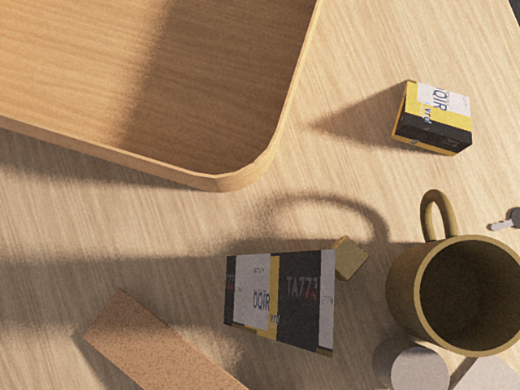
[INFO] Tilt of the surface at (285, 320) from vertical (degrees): 19 deg
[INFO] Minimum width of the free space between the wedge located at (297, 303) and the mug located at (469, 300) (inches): 2.7in
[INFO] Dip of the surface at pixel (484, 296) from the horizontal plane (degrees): 90 deg
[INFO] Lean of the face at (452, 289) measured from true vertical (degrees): 90 deg
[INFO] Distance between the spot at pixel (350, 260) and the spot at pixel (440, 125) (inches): 5.5in
